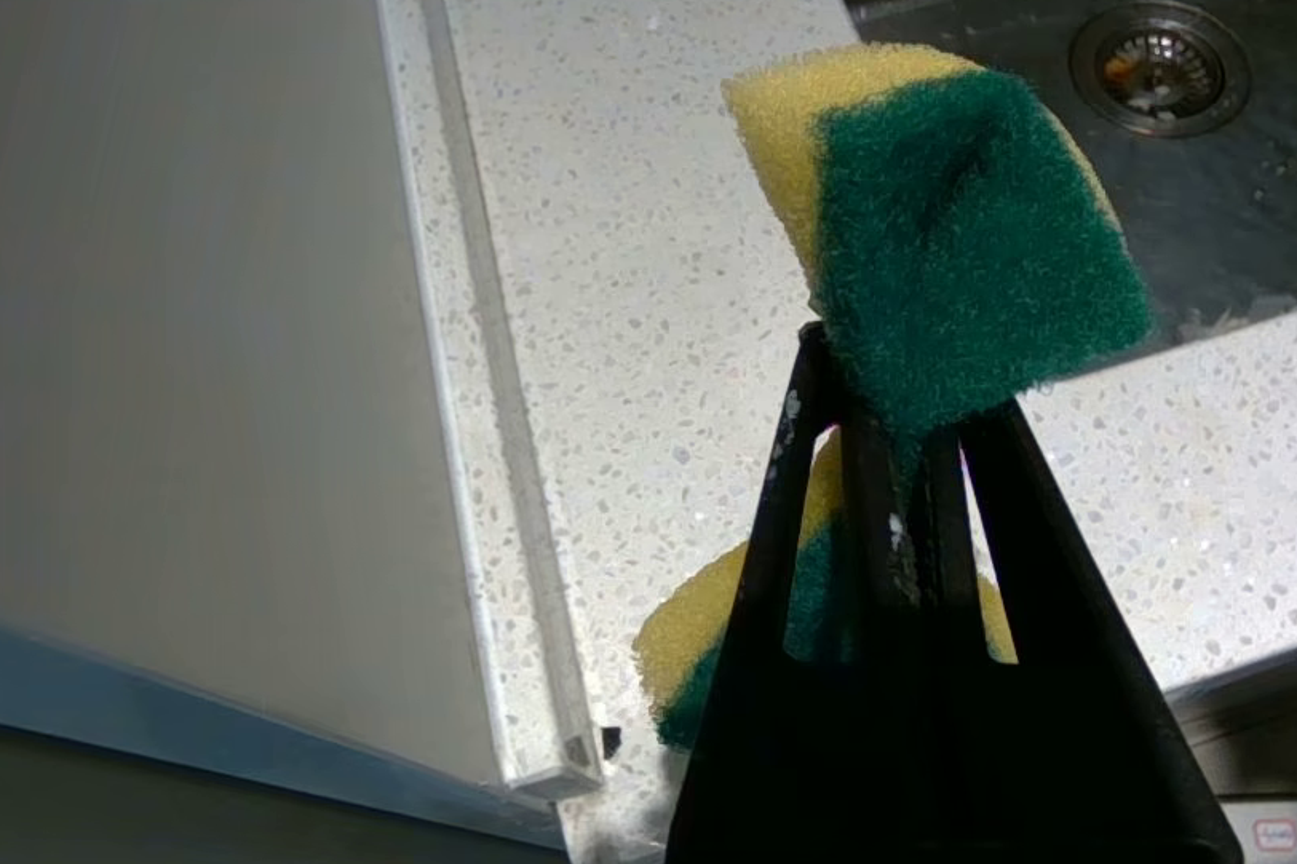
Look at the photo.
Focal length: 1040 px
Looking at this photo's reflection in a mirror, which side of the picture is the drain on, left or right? Left.
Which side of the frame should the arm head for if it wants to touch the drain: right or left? Right.
